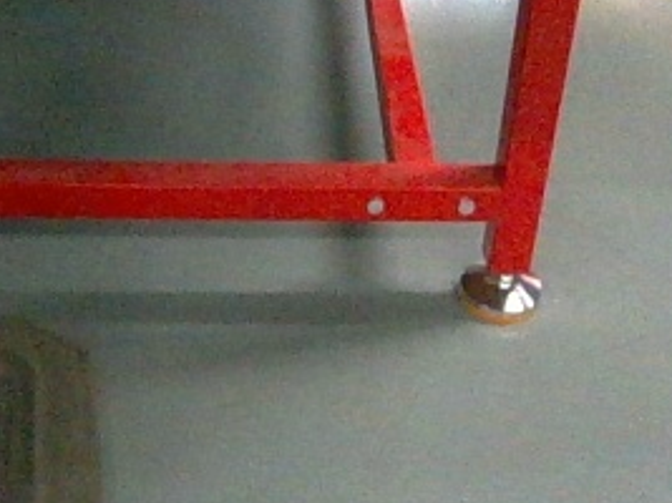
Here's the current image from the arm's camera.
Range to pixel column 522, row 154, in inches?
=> 34.0 in.
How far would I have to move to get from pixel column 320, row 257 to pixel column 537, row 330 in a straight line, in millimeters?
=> 226 mm.
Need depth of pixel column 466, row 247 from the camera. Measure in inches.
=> 41.6 in.
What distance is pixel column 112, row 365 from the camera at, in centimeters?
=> 90.0 cm.
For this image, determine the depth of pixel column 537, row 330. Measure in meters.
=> 0.960 m.
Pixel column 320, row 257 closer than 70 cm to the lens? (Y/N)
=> N.
